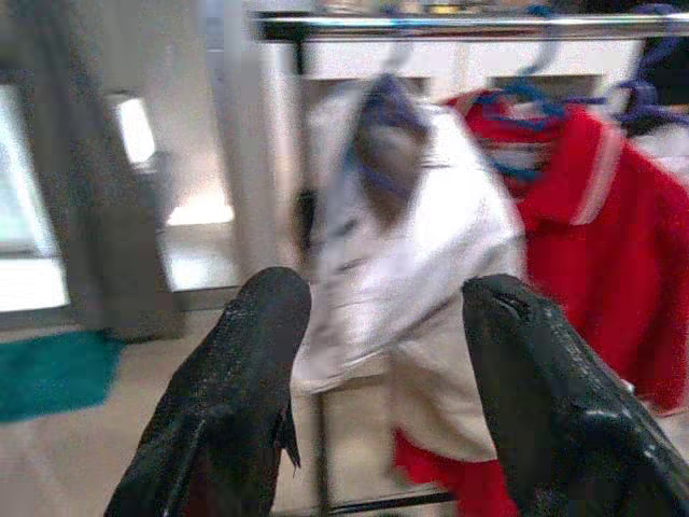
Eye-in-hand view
Prompt: Depth check: is point (477, 361) in front of point (26, 169) from the camera's point of view? (Y/N)
Response: Y

Prompt: What's the depth to point (270, 288), in mm? Tell me briefly.
Response: The z-distance from the camera to point (270, 288) is 92 mm.

Prompt: Along the viewing direction, how far away is point (103, 65), in mm? Tell me briefly.
Response: Measured from the camera, point (103, 65) is 953 mm away.

Prompt: From the camera, how far is point (586, 347), in mm? Tell me briefly.
Response: The camera's distance to point (586, 347) comes out to 69 mm.

Prompt: Along the viewing direction, how far away is point (571, 211), in mm? Tell me briefly.
Response: In camera coordinates, point (571, 211) has a depth of 431 mm.

Prompt: From this vantage point, how far off is point (585, 238), in mm? Answer in a sentence.
Response: In this image, the depth of point (585, 238) is roughly 437 mm.

